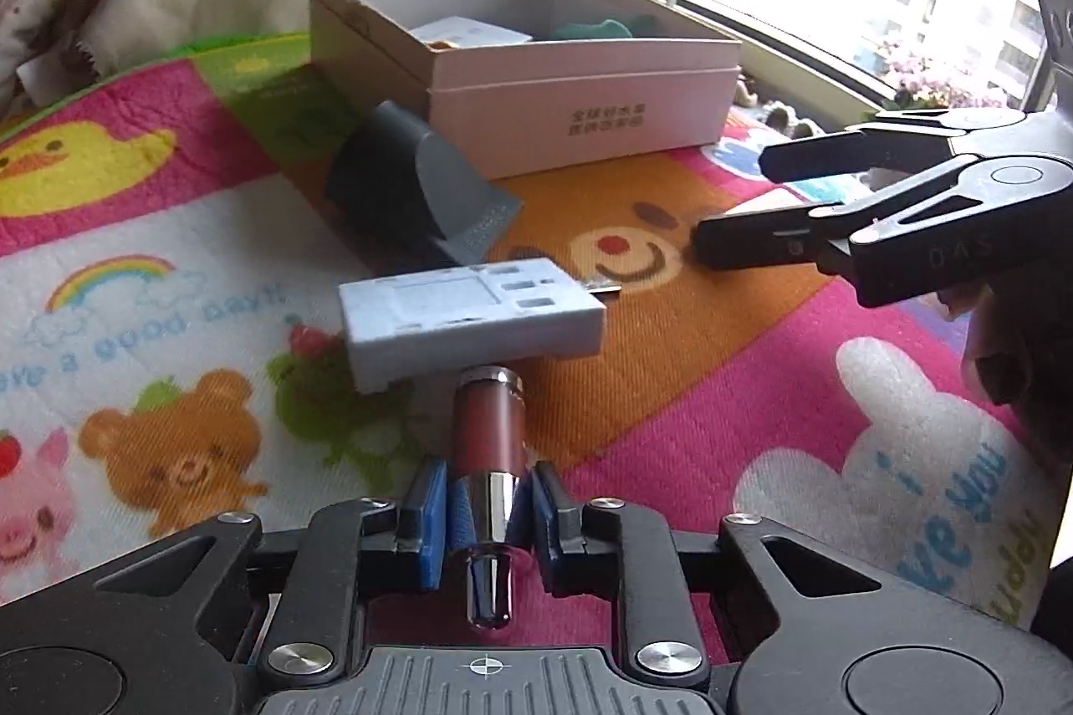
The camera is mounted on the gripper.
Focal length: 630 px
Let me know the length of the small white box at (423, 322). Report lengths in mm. Around 74mm.
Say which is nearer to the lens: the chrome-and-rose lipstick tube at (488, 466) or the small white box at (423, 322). The chrome-and-rose lipstick tube.
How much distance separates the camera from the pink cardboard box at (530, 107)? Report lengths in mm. Around 273mm.
